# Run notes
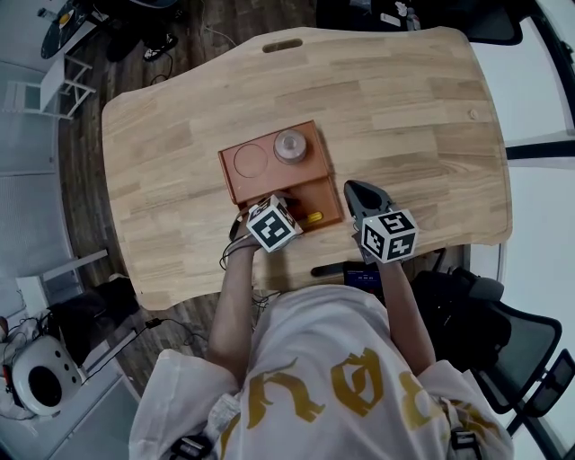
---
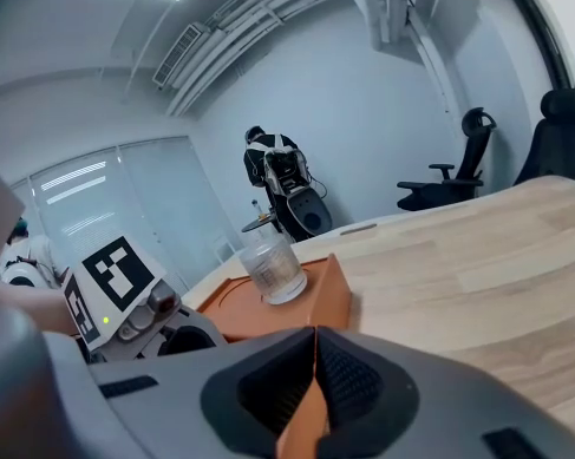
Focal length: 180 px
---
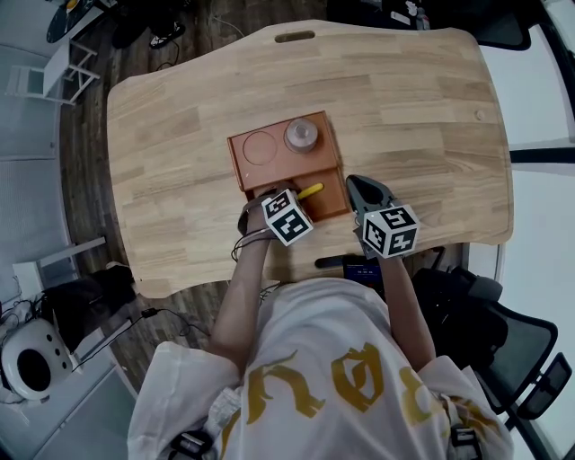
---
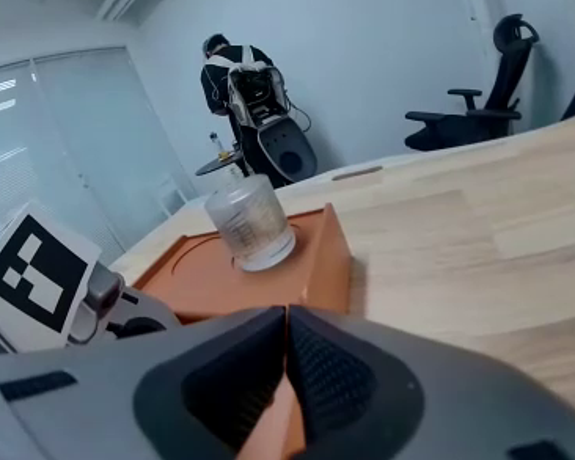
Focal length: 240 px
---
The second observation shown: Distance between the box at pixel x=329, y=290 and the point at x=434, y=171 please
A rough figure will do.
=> Around 2.0 meters.
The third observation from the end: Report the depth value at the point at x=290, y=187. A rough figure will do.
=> Around 1.5 meters.
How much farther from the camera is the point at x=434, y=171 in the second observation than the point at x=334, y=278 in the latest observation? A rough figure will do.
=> 1.2 meters.
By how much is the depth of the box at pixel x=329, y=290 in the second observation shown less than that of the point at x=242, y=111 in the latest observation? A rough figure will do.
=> 1.1 meters.
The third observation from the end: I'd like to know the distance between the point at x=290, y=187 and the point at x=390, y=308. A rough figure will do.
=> Around 1.4 meters.
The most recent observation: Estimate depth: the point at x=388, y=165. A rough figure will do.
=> Around 0.5 meters.
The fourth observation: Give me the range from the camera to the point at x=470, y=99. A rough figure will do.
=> Around 1.1 meters.
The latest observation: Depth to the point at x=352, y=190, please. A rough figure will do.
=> Around 0.4 meters.
